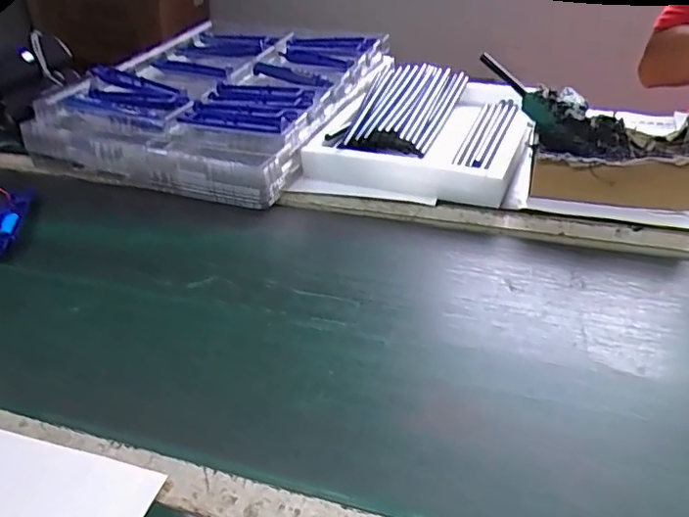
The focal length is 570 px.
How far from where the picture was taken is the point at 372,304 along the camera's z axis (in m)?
0.617

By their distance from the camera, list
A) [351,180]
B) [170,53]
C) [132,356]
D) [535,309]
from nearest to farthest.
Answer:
[535,309] < [351,180] < [132,356] < [170,53]

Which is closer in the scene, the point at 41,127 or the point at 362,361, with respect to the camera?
the point at 362,361

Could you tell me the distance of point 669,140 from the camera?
0.831 m

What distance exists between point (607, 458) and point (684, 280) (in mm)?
281

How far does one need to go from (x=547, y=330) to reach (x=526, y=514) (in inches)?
8.14

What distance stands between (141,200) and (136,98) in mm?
234

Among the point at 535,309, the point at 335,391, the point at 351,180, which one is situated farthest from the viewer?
the point at 351,180

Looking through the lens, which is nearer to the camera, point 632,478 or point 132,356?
point 632,478

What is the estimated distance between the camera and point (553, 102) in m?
0.791

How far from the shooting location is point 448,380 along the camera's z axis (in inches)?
20.18

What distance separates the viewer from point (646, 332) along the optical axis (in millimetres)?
558

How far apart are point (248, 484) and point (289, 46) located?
3.289 feet

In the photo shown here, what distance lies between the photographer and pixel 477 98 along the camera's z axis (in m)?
1.013

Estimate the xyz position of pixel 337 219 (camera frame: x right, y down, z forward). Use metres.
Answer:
(-0.010, -0.052, 0.775)

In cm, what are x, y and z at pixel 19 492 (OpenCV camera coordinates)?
(-24.0, 17.2, 42.2)

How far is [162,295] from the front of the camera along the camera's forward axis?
98.8cm

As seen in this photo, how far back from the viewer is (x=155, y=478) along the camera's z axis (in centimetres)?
42.7

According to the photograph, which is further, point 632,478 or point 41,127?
point 41,127

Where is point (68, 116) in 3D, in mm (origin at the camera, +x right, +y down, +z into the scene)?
(-458, -236, 949)

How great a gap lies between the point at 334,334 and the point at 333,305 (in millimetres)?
50

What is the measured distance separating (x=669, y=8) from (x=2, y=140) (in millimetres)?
1282

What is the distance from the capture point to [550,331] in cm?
56.7
